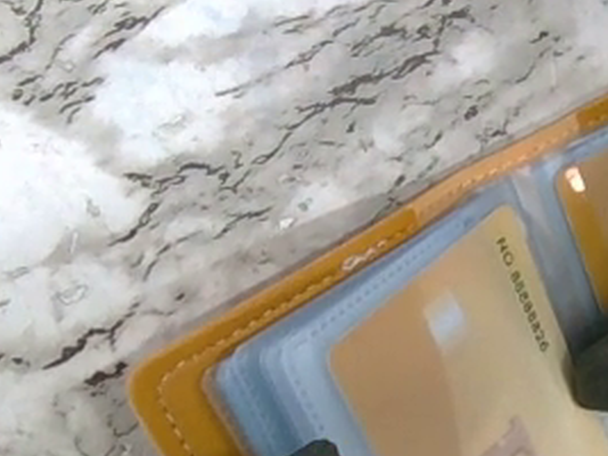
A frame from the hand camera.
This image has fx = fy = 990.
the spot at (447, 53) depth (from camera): 19.0 cm
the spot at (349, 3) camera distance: 18.5 cm
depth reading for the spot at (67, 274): 17.6 cm
